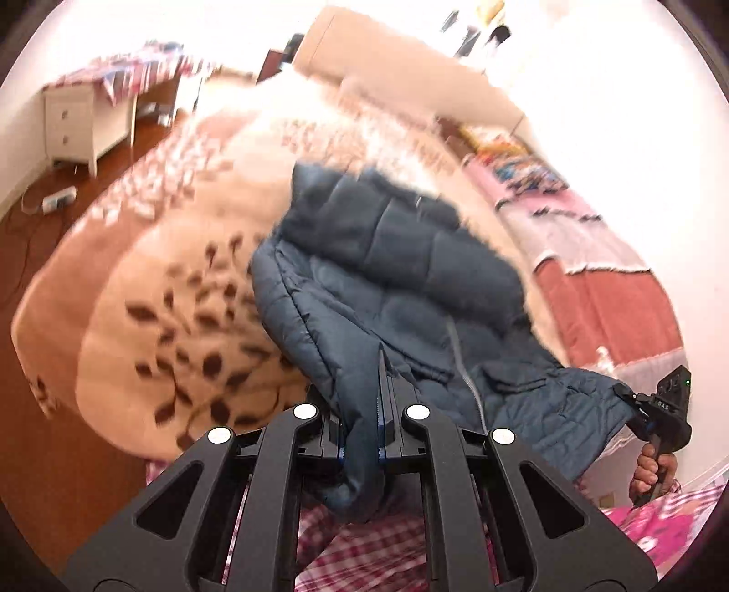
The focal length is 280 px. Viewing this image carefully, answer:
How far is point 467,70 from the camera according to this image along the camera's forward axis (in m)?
1.446

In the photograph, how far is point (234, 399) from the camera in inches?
8.61

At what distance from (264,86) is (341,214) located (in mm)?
981

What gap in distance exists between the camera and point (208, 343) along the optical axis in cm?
23.4

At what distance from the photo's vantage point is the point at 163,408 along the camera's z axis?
186mm

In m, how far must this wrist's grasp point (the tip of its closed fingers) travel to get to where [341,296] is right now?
0.183

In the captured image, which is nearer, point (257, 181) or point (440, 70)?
point (257, 181)

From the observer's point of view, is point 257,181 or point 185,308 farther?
point 257,181

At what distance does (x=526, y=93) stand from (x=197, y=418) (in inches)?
112.71

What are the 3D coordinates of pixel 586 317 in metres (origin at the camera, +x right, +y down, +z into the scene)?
(0.674, 0.075, 0.629)

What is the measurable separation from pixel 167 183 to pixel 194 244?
0.515ft

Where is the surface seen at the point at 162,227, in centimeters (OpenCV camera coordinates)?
(-25.7, -8.4, 28.7)

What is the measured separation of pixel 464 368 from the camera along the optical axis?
1.090 feet

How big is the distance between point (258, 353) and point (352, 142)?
711mm

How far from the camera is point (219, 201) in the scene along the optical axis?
0.358 m

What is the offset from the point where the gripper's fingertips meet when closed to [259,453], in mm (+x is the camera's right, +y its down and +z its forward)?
(-27, 8, -69)

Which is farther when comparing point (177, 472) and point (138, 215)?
point (138, 215)

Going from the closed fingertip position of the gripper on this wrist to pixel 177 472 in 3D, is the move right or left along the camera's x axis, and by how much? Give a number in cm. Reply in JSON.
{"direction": "left", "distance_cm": 4.7}

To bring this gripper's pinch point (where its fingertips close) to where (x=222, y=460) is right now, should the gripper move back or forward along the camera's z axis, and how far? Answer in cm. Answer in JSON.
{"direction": "back", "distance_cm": 7.5}

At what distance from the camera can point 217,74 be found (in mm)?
2250

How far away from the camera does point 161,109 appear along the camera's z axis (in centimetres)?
123.9

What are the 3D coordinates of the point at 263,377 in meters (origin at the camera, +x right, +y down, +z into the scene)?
(-0.091, 0.079, 0.241)

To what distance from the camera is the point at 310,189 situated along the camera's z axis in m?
0.355

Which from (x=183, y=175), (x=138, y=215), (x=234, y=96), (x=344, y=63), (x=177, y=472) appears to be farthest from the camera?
(x=344, y=63)

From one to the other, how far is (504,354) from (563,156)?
1.742 meters

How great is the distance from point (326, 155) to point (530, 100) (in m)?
2.243

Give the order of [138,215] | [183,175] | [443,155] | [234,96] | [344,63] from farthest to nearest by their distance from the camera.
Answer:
[344,63] > [443,155] > [234,96] > [183,175] > [138,215]
